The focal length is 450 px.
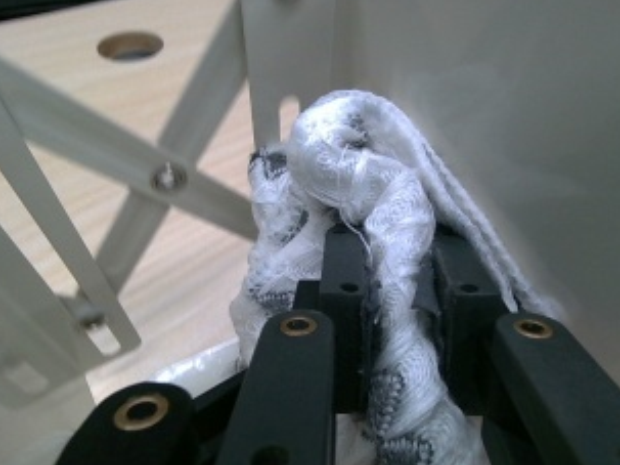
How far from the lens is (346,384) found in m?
0.078

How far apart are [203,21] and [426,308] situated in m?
0.398

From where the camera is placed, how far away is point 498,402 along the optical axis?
0.068 meters

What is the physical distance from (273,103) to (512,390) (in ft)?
0.309

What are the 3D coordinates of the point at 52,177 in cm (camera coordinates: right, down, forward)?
(-14.9, -3.2, 27.3)

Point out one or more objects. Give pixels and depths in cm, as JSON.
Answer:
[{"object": "bunched white cloth", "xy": [355, 181], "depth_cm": 9.4}]

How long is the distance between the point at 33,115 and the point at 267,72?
0.056 meters

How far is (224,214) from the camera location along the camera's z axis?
5.84 inches

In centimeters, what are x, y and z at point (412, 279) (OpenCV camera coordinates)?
(2.0, 0.9, 8.6)

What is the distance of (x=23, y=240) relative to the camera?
24.2cm

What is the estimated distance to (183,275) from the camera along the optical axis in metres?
0.228

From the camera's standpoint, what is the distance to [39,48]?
1.205 feet

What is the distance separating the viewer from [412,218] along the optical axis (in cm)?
9.1

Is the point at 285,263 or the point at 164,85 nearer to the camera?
the point at 285,263

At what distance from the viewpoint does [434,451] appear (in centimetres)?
7.1

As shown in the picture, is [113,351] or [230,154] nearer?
[113,351]

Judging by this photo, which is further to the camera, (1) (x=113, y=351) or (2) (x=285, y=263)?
(1) (x=113, y=351)

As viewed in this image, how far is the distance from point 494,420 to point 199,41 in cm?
38.4
